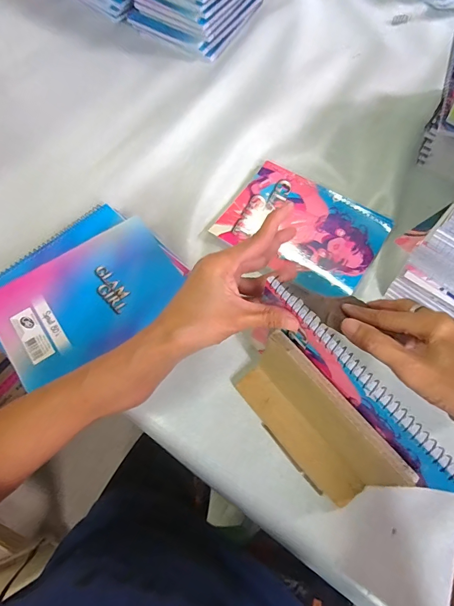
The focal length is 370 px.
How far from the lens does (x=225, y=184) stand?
20.76 inches

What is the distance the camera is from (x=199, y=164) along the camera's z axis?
541 millimetres

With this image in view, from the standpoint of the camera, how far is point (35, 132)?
592 millimetres

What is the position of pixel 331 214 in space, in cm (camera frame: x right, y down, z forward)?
(14.0, -11.9, 49.6)

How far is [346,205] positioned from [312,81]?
26.8 cm

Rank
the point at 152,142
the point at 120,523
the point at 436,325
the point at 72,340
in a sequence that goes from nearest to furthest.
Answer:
the point at 436,325 → the point at 72,340 → the point at 120,523 → the point at 152,142

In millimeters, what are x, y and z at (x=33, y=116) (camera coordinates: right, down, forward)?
(-317, -305, 603)

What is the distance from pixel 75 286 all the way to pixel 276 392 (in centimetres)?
25.3

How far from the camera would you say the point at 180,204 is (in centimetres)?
51.5

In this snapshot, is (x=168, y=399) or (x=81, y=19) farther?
(x=81, y=19)

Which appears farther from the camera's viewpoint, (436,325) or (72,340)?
(72,340)

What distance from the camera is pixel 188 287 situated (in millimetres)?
297

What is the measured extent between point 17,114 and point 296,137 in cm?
45.6

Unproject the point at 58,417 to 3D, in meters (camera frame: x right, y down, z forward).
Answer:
(-0.135, 0.091, 0.294)

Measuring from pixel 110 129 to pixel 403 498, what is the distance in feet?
2.081

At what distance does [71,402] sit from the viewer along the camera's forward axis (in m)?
0.294

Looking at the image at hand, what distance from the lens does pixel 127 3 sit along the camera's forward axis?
65.4 cm

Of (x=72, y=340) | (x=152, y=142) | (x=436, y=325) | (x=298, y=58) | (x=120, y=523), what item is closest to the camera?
(x=436, y=325)

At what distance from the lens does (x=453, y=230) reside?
0.328 meters

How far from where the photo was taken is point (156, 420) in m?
0.393

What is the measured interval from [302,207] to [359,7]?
49.6 cm

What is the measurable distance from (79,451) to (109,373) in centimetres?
108.9
